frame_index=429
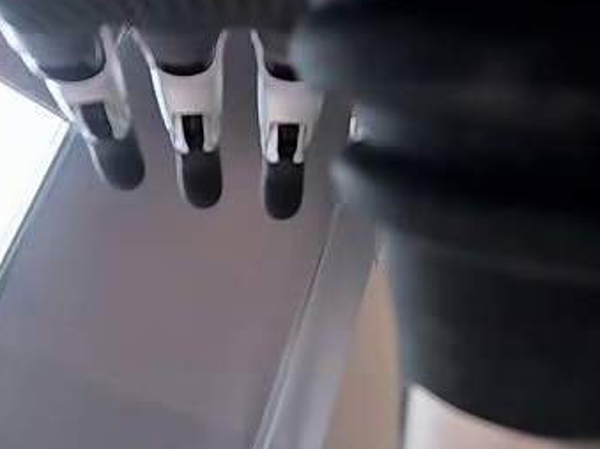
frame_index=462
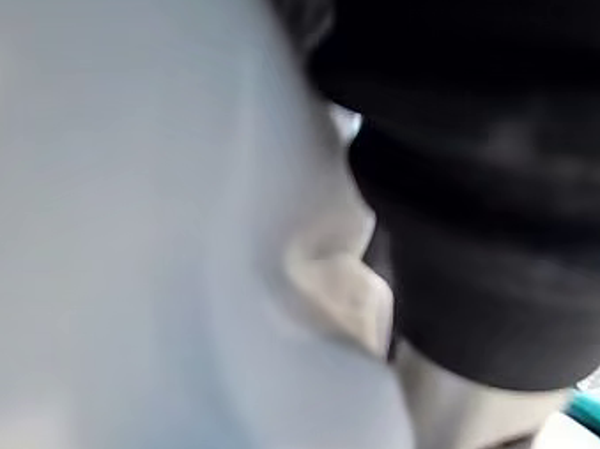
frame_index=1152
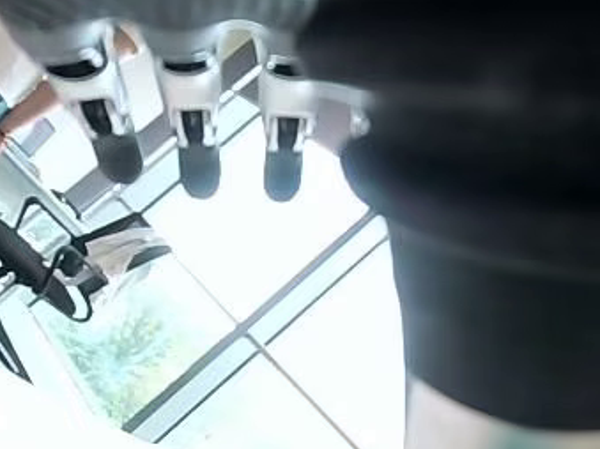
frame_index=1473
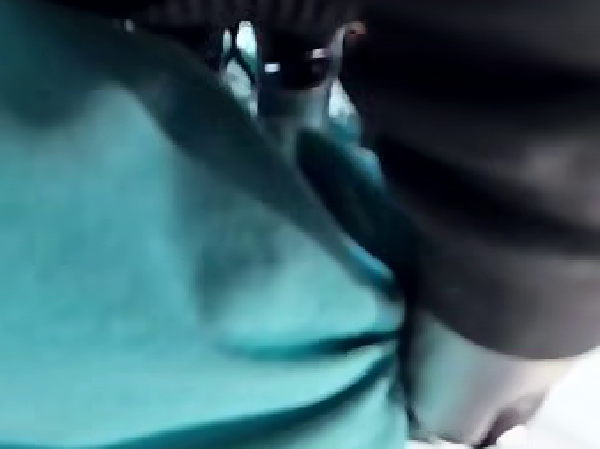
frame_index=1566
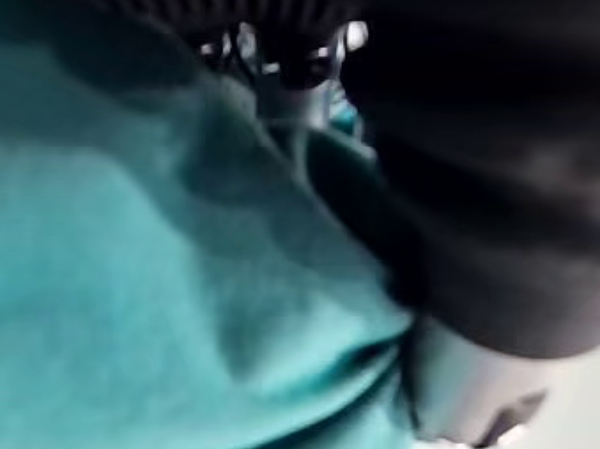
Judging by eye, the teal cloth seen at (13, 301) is 7 centimetres from the camera.
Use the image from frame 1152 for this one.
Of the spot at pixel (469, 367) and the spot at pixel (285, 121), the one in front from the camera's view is the spot at pixel (469, 367).
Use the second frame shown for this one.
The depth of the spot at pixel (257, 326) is 7 centimetres.
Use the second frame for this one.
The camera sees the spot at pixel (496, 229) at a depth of 7 centimetres.
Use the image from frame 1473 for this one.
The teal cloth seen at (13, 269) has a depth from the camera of 7 centimetres.
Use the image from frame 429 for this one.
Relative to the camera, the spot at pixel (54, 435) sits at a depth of 181 centimetres.
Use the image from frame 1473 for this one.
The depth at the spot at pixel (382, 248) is 8 centimetres.
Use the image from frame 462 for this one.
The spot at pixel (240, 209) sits 6 centimetres from the camera.
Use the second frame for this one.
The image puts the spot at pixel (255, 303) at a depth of 7 centimetres.
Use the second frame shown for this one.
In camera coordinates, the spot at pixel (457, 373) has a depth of 8 centimetres.
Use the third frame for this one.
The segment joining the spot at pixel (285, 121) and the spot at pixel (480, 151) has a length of 10 centimetres.
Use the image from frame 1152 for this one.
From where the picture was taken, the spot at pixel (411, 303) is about 7 centimetres away.
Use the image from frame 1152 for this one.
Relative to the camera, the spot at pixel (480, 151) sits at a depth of 6 centimetres.
